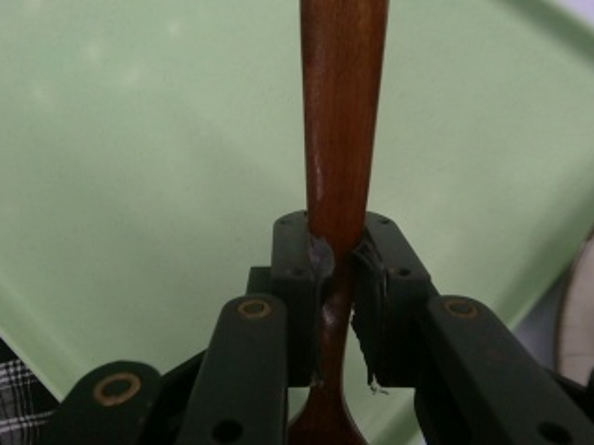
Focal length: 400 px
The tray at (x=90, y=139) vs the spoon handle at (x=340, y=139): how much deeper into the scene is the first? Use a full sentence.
The extra depth of the tray at (x=90, y=139) over the spoon handle at (x=340, y=139) is 0.113 m.
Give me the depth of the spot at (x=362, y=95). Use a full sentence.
Measured from the camera, the spot at (x=362, y=95) is 0.078 m away.
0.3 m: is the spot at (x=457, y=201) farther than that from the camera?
No.
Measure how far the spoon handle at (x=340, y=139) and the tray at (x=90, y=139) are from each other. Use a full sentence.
In the real scene, the spoon handle at (x=340, y=139) and the tray at (x=90, y=139) are separated by 0.159 m, point to point.
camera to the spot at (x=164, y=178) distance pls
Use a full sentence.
The range from the camera to the spot at (x=164, y=178) is 0.188 m.
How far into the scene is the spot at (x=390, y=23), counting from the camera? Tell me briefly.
The depth of the spot at (x=390, y=23) is 0.186 m.
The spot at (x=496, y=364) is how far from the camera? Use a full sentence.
The camera is separated from the spot at (x=496, y=364) by 0.060 m.
